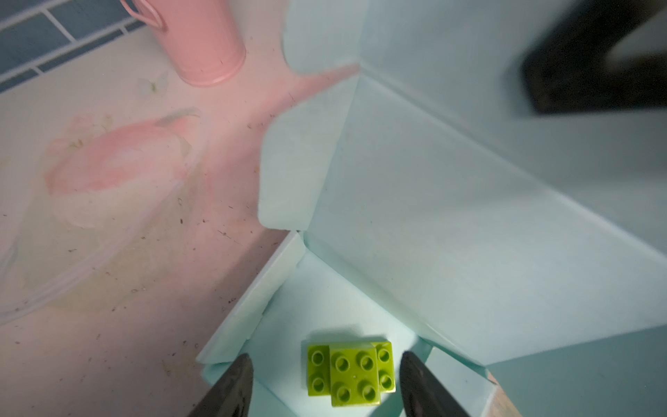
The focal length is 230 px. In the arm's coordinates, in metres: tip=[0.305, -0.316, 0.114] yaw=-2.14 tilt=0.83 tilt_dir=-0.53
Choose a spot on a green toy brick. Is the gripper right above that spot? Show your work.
Green toy brick: at (318, 352)
Where the gripper would land: (326, 345)
Gap right in the image: about -0.005 m
Gap up in the image: about -0.005 m
Image right, in the arm's axes = (cos(yaw), sin(yaw)) = (cos(-2.14), sin(-2.14)) = (-0.539, -0.842)
Image up, in the arm's axes = (-sin(yaw), cos(yaw)) = (0.842, -0.539)
Move = gap right * image right + gap up * image up = -0.005 * (-0.539, -0.842) + (-0.005) * (0.842, -0.539) = (-0.002, 0.007) m
New position = tip + move = (0.305, -0.316) + (-0.002, 0.007) = (0.303, -0.309) m
Distance to move = sqrt((-0.002)^2 + 0.007^2) = 0.007 m
Lined up (within 0.02 m)? 0.007 < 0.02, so yes
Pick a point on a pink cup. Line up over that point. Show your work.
Pink cup: at (193, 26)
Where the gripper would land: (326, 345)
Gap right in the image: about -0.134 m
Gap up in the image: about 0.280 m
Image right, in the arm's axes = (cos(yaw), sin(yaw)) = (cos(-2.14), sin(-2.14)) = (-0.539, -0.842)
Image up, in the arm's axes = (-sin(yaw), cos(yaw)) = (0.842, -0.539)
Move = gap right * image right + gap up * image up = -0.134 * (-0.539, -0.842) + 0.280 * (0.842, -0.539) = (0.308, -0.038) m
New position = tip + move = (0.305, -0.316) + (0.308, -0.038) = (0.613, -0.354) m
Distance to move = sqrt(0.308^2 + (-0.038)^2) = 0.310 m
Already lined up (within 0.02 m)? 0.310 >= 0.02, so no
